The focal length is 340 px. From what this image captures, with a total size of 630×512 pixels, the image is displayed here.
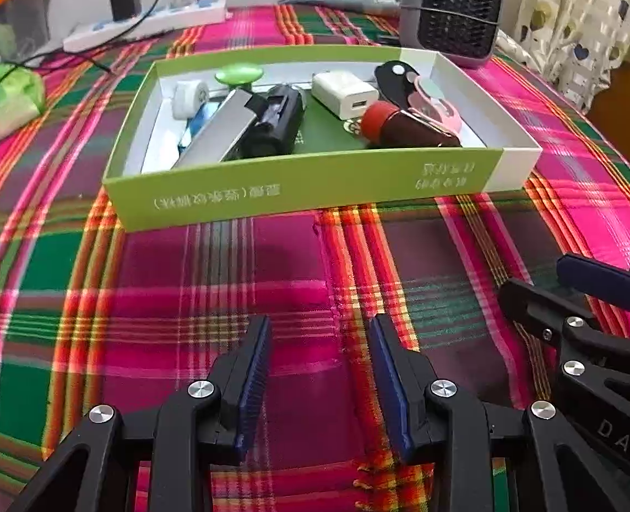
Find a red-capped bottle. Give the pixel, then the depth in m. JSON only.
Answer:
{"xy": [402, 124], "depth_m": 0.172}

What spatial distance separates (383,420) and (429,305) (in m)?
0.06

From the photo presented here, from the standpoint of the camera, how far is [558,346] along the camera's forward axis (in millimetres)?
93

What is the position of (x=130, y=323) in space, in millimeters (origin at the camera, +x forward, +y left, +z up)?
(127, 78, -30)

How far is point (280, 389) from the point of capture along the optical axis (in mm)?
117

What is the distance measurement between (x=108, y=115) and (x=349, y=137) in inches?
7.57

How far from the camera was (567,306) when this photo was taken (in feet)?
0.34

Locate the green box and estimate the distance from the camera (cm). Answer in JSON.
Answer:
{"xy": [319, 188], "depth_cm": 15.5}

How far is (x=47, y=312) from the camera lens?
12.4 centimetres

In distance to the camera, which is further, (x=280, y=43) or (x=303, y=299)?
(x=280, y=43)

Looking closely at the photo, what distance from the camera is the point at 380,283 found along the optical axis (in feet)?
0.48

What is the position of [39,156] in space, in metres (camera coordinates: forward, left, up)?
(0.191, 0.216, 0.074)

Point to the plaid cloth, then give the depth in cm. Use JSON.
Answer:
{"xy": [220, 280], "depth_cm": 14.3}

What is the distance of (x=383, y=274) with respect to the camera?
0.15 meters

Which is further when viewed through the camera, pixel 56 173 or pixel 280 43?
pixel 280 43

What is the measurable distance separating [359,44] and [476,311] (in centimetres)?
31.1

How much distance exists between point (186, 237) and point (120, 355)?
0.07 m

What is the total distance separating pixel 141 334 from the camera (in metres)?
0.12

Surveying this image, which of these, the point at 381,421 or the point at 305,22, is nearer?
the point at 381,421

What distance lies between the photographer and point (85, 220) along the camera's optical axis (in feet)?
0.51
